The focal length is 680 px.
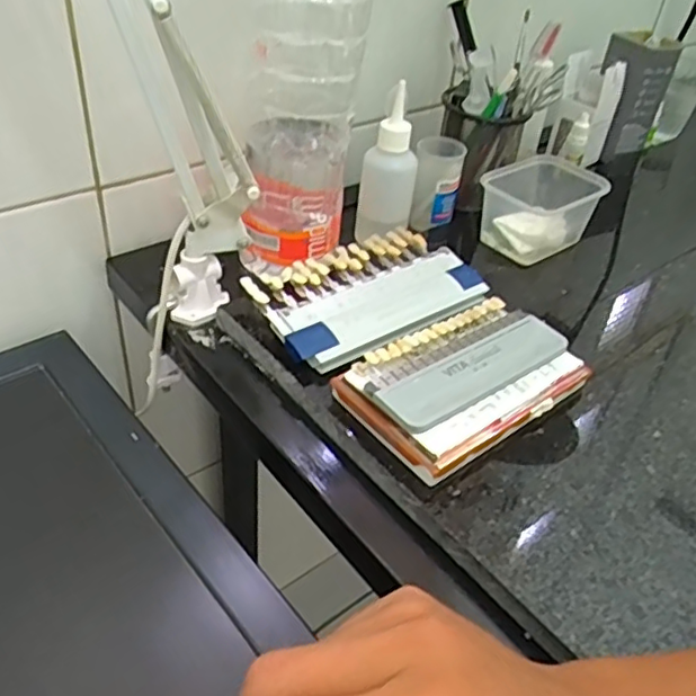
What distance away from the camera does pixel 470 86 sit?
25.26 inches

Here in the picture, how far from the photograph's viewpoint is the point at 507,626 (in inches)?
14.41

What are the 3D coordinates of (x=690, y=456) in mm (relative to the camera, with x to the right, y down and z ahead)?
(219, 70, 437)

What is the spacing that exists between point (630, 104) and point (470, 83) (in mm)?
267

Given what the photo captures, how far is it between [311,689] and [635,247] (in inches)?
57.41

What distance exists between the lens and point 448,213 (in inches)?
25.78

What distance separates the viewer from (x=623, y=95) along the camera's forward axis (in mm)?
790

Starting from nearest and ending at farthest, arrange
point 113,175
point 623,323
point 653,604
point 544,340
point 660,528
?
point 653,604 < point 660,528 < point 544,340 < point 113,175 < point 623,323

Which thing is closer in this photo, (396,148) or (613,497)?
(613,497)

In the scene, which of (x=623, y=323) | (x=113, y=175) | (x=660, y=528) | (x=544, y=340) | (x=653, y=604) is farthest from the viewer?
(x=623, y=323)

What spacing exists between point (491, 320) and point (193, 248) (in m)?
0.225

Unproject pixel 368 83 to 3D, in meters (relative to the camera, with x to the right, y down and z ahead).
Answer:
(0.025, -0.323, 0.835)

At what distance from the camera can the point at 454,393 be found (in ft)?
1.396

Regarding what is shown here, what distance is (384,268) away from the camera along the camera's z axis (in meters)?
0.543

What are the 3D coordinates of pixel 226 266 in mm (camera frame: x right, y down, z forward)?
(-104, -70, 589)

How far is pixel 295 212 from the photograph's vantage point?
1.781 ft

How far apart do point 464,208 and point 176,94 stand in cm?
35.7

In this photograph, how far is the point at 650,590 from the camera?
1.181ft

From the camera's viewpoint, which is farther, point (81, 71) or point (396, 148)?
point (396, 148)

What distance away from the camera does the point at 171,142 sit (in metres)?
0.445

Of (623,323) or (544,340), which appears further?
(623,323)

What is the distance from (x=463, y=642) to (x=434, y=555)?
0.162 m

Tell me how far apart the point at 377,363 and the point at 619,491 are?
0.546 ft
